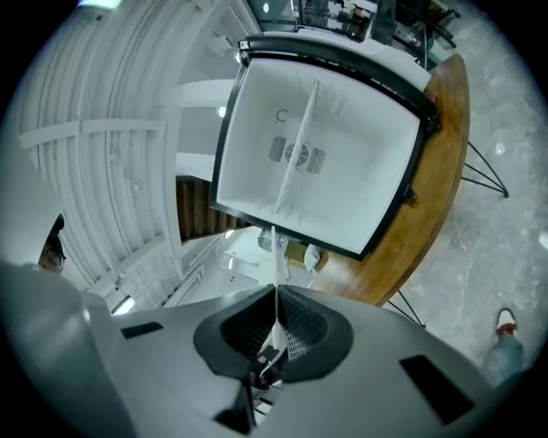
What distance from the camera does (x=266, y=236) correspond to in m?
3.135

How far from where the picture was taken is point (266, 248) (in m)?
3.286

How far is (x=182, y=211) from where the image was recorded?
2.638m

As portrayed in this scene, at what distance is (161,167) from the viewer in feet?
5.674

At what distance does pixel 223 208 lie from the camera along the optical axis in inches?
16.14
